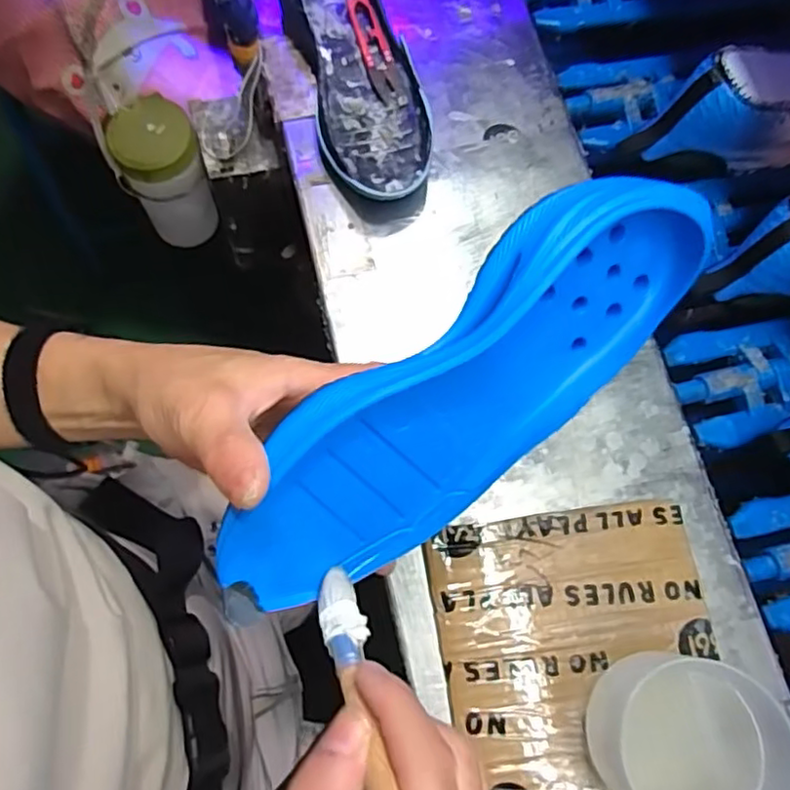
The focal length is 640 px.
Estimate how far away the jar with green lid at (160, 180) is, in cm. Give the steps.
Edges: (130, 101), (201, 244)
True span ≈ 15.4 cm
Span in pixels = √((201 − 130)² + (244 − 101)²) = 160 px
Depth = focal length × true span ÷ span in pixels = 640 × 15.4 ÷ 160 = 61.6 cm
